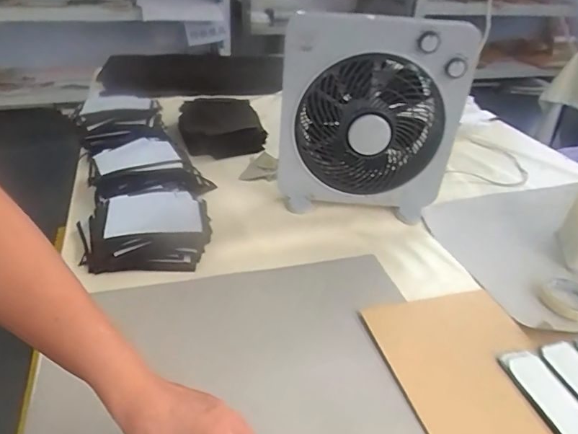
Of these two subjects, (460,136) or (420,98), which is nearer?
(420,98)

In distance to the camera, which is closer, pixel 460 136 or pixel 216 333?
pixel 216 333

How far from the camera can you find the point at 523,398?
56.3cm

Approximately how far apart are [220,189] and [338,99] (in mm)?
317

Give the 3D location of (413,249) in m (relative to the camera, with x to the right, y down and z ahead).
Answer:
(0.230, 0.061, 0.808)

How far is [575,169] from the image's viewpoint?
999 millimetres

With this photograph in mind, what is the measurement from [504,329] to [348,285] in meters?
0.240

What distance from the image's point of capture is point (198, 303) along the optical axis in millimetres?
701

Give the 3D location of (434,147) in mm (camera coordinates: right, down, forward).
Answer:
(257, -123, 774)

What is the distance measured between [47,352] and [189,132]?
2.525 ft

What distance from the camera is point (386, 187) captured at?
0.828m

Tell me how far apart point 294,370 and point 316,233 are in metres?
0.289

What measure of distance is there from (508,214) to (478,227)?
0.058 metres

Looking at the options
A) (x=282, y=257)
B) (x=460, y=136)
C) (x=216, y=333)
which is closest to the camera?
(x=216, y=333)

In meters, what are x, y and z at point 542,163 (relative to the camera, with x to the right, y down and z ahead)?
(0.599, -0.127, 1.037)

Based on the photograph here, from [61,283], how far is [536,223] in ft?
2.542

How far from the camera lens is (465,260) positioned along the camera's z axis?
83.2 cm

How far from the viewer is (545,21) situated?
7.565 ft

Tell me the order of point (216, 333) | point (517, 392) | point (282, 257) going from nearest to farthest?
point (517, 392), point (216, 333), point (282, 257)

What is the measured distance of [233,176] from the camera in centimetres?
97.1

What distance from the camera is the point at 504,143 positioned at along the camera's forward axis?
3.672 ft

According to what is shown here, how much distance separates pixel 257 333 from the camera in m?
0.671

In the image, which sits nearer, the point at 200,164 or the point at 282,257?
the point at 282,257
